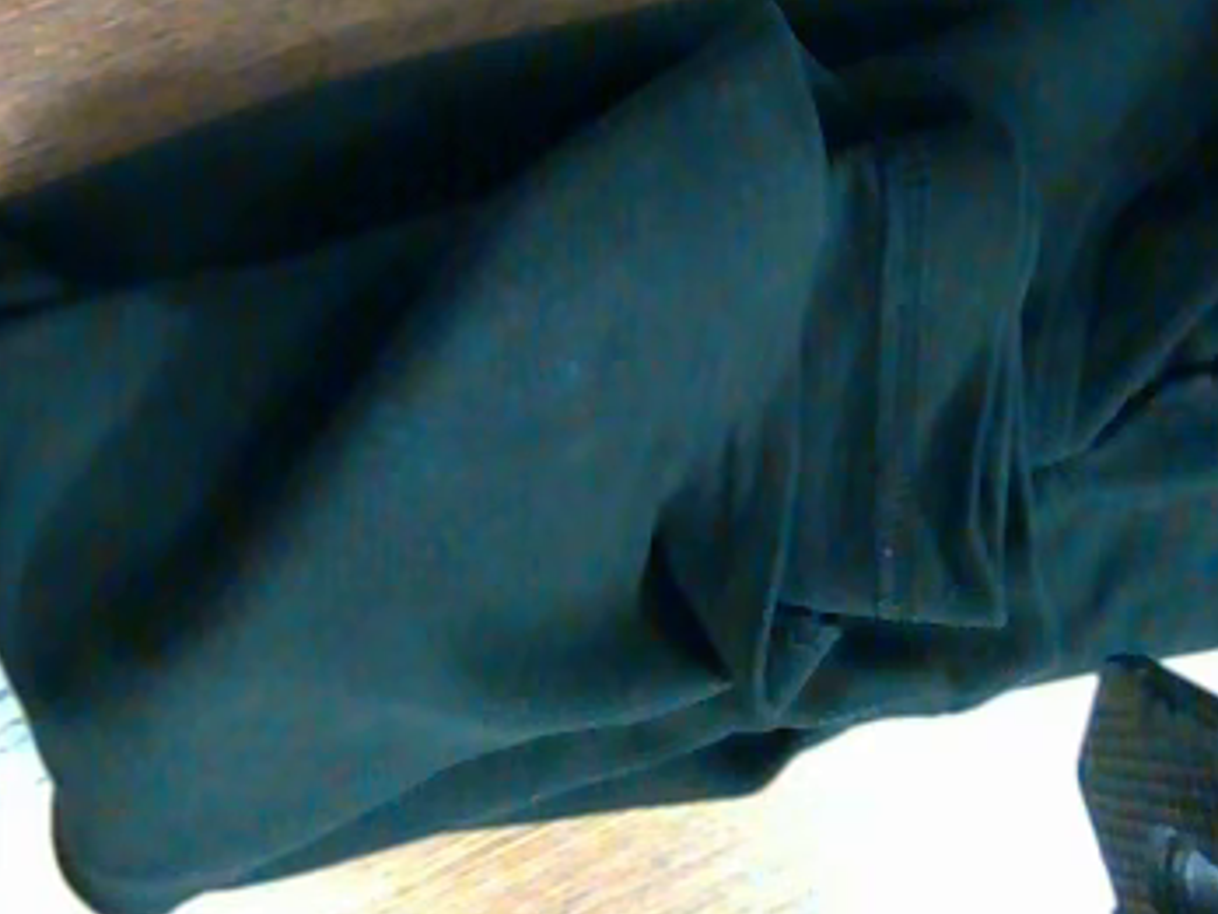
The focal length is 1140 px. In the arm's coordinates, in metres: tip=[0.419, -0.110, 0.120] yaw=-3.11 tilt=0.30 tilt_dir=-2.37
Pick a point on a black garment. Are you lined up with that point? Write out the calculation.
Black garment: pixel (736, 369)
Where the gripper would land: (421, 422)
Gap right in the picture ≈ 0.053 m
Gap up in the picture ≈ 0.002 m
Picture right, in the arm's axes = (cos(yaw), sin(yaw)) = (cos(-3.11), sin(-3.11)) = (-1.000, -0.032)
Picture up, in the arm's axes = (-sin(yaw), cos(yaw)) = (0.032, -1.000)
Move = gap right × picture right + gap up × picture up = 0.053 × (-1.000, -0.032) + 0.002 × (0.032, -1.000) = (-0.053, -0.004) m
Goal = tip + move = (0.419, -0.110) + (-0.053, -0.004) = (0.366, -0.114) m
Distance to move = √((-0.053)² + (-0.004)²) = 0.053 m
Lined up (within 0.02 m)? 0.053 ≥ 0.02, so no
